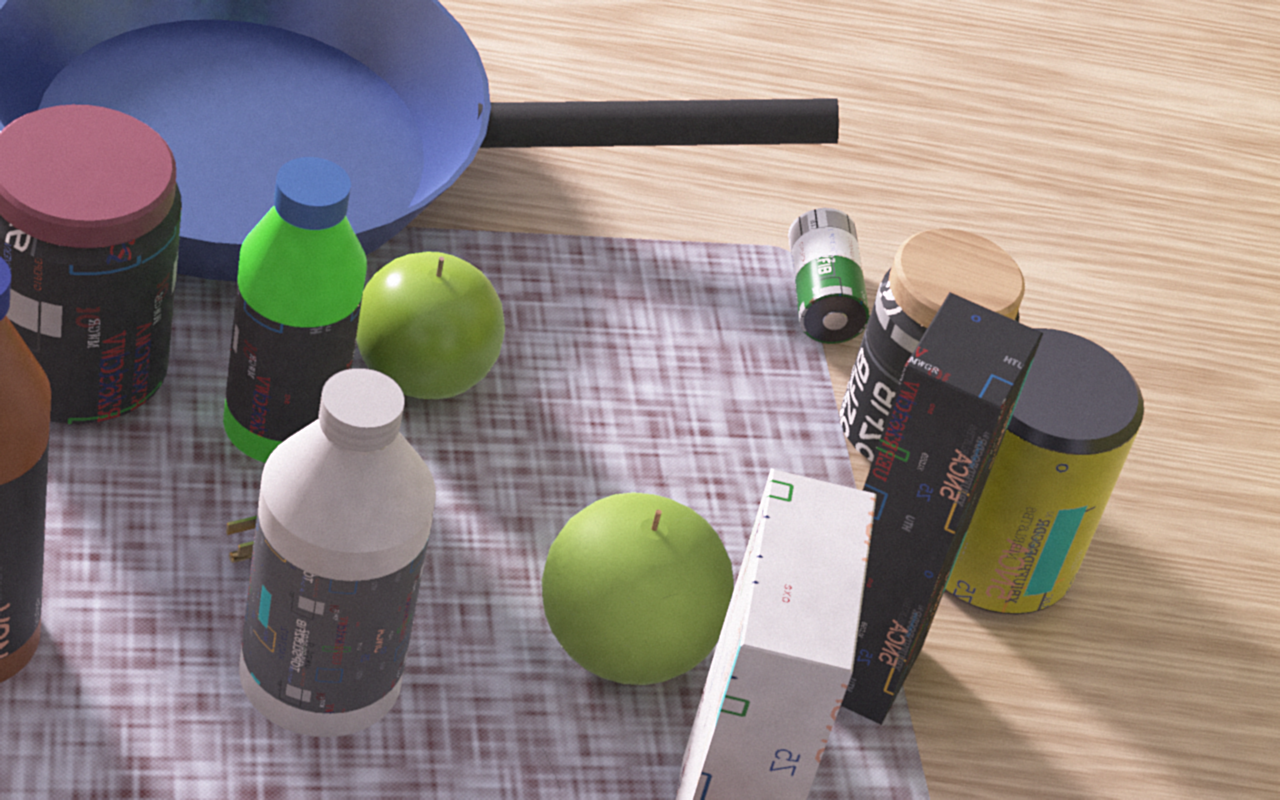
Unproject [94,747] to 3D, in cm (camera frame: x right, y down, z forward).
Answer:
(-21.2, 13.5, 109.2)

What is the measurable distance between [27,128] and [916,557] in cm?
40.5

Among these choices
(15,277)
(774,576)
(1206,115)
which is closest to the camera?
(774,576)

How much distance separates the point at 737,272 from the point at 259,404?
10.77 inches

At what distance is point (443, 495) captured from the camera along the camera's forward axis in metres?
1.22

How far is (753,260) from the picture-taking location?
4.477ft

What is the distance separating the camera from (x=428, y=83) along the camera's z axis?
1386mm

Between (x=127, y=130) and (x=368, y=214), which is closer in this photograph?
(x=127, y=130)

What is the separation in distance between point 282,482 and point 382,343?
7.36 inches

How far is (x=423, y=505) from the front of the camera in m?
1.05

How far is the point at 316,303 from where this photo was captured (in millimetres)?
1148

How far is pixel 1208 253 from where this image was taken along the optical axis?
1432 millimetres

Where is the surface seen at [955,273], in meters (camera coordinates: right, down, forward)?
(0.137, -0.055, 1.223)

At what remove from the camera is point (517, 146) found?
1346mm

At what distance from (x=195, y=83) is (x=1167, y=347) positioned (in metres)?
0.49

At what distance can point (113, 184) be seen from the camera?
114.6 cm

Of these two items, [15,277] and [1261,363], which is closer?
[15,277]
